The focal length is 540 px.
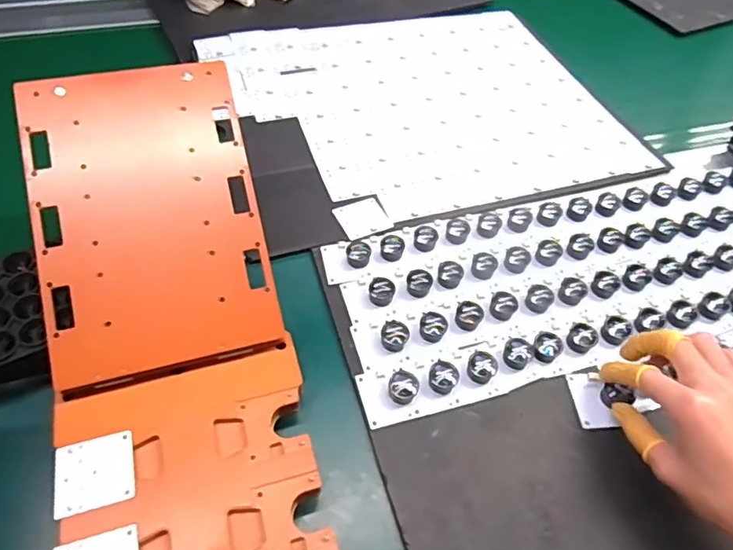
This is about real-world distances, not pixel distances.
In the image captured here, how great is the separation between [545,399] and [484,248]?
15.2 cm

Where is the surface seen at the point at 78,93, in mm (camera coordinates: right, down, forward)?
(-224, -141, 401)

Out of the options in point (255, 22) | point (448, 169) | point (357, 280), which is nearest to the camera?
point (357, 280)

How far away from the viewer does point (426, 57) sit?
71.2 cm

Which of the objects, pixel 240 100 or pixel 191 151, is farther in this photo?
pixel 240 100

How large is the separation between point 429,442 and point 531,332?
0.441 ft

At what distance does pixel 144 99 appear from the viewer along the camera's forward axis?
413mm

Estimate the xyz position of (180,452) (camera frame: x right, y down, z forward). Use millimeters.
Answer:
(-126, 118, 368)

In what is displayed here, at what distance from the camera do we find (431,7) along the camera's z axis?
0.79m

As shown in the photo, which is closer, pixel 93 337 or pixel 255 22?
pixel 93 337

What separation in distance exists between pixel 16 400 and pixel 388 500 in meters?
0.29

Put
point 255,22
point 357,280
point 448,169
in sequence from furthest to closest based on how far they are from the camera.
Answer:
point 255,22
point 448,169
point 357,280

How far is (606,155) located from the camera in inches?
24.32

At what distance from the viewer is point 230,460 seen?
0.37 metres

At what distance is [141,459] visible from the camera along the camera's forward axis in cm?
36.1

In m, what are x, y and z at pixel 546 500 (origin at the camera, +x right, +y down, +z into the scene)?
(0.126, 0.157, 0.400)

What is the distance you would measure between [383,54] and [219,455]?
547mm

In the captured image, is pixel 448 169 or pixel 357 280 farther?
pixel 448 169

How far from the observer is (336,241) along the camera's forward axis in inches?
20.33

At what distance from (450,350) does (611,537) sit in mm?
165

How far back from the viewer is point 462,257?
51.8cm

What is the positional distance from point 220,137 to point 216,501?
26.2cm

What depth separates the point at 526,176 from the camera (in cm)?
59.0
